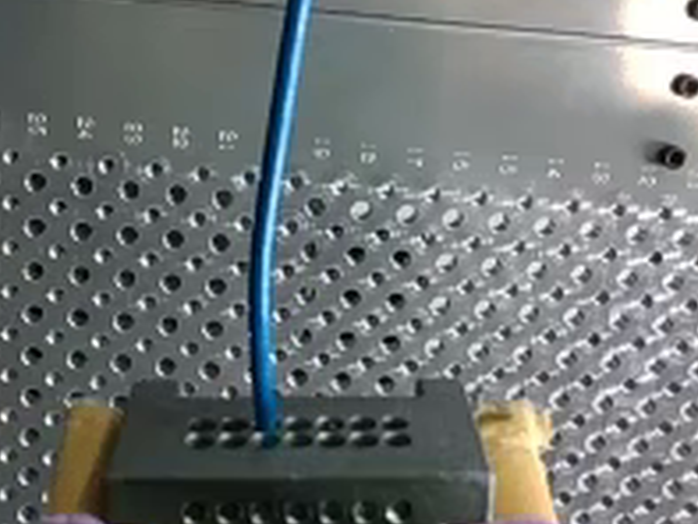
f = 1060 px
Prompt: i need the depth for pixel (625, 483)
No need to be exact.
Response: 510 millimeters

Prompt: Estimate how far from the lens pixel (565, 104) is. No need to be exact.
Response: 457 millimeters

Prompt: distance from pixel (540, 384) to pixel (341, 115)? No need to be exact.
Response: 154 millimeters

Prompt: Next, the distance between pixel (565, 104) and pixel (69, 263). No need to be exact.
Response: 223 millimeters

Prompt: Camera distance of pixel (341, 115)? No need to be exact.
Response: 452 millimeters

Prompt: For this image, determine the depth of pixel (540, 384). No need to be exact.
Response: 493 millimeters

